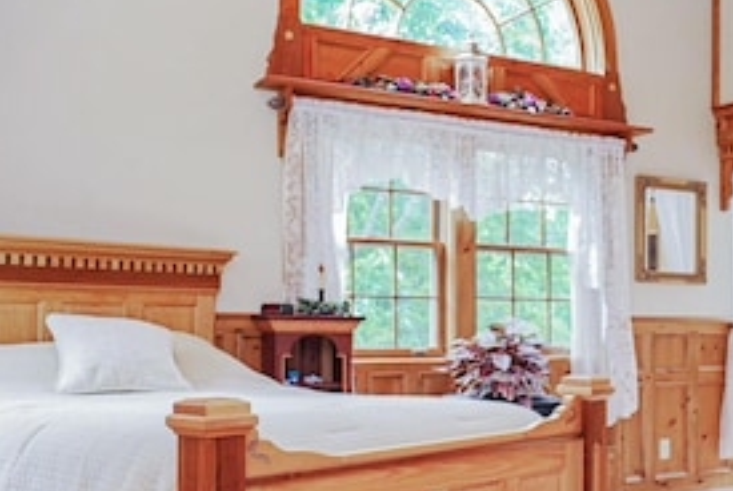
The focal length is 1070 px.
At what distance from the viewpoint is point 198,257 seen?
4680 mm

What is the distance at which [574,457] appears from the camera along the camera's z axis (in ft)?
10.3

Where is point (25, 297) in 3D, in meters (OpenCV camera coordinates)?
(-1.27, 0.21, 4.26)

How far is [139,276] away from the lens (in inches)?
180

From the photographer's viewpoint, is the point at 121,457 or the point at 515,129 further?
the point at 515,129

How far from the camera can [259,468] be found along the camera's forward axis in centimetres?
229

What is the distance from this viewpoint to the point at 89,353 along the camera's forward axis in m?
3.70

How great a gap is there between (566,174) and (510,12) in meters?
0.96

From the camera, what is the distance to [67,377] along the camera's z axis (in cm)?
361

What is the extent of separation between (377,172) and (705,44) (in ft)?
8.32

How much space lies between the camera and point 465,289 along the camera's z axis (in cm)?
578

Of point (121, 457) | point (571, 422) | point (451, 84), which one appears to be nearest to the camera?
point (121, 457)

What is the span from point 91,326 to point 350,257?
186 cm

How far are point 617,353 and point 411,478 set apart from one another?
3593 millimetres

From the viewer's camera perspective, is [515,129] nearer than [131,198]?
No

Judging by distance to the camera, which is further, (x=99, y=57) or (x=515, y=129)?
(x=515, y=129)

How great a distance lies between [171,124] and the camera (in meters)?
5.01

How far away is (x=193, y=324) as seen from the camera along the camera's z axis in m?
4.67

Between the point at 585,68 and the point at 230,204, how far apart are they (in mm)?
2386

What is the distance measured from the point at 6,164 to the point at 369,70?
1781 mm

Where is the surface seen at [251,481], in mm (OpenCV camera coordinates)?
(-240, 499, 2273)

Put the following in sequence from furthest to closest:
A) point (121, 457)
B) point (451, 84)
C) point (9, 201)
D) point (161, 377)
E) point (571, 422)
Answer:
point (451, 84) → point (9, 201) → point (161, 377) → point (571, 422) → point (121, 457)

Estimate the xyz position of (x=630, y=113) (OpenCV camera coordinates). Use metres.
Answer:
(1.57, -0.78, 6.34)
